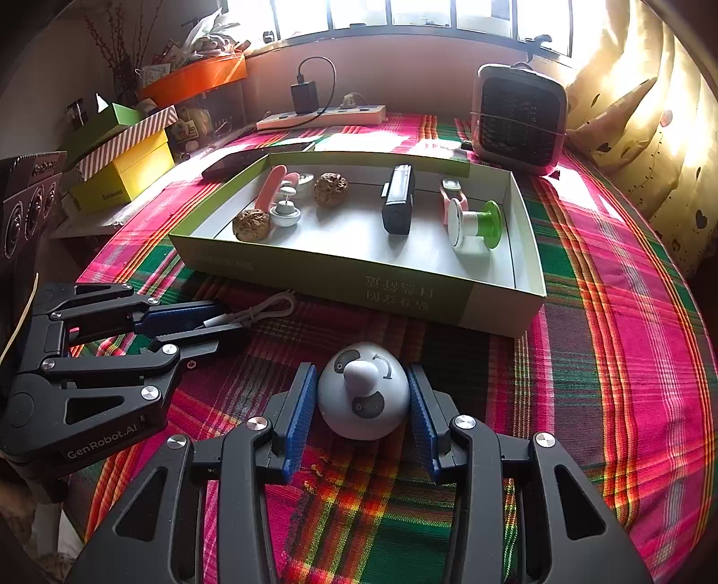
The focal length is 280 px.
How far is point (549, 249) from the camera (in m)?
0.180
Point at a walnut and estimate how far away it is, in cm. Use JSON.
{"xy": [330, 187], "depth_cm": 21.0}
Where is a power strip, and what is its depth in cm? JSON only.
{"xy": [362, 114], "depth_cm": 41.0}
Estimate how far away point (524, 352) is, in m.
0.129
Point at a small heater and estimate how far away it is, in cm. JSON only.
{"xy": [519, 108], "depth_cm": 21.3}
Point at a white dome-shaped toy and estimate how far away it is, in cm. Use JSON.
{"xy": [362, 392], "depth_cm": 10.3}
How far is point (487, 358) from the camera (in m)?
0.130
